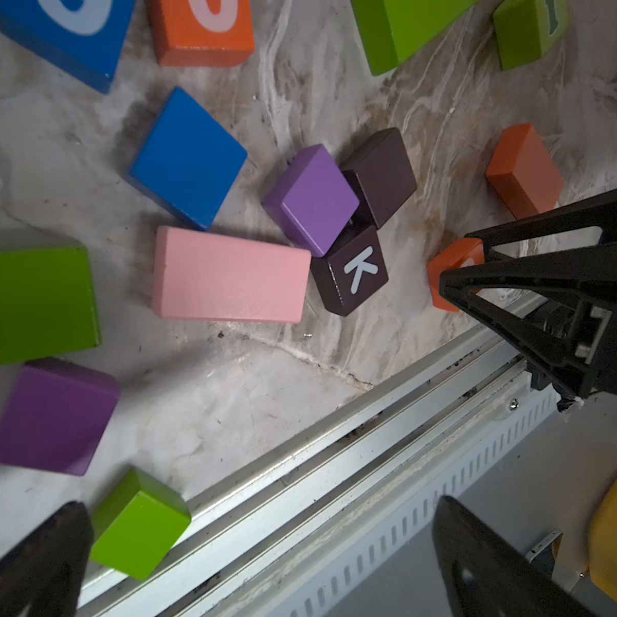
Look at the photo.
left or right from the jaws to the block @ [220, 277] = left
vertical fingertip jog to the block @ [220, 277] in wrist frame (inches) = up by 1.7
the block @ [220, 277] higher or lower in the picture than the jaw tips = higher
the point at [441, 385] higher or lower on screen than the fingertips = higher
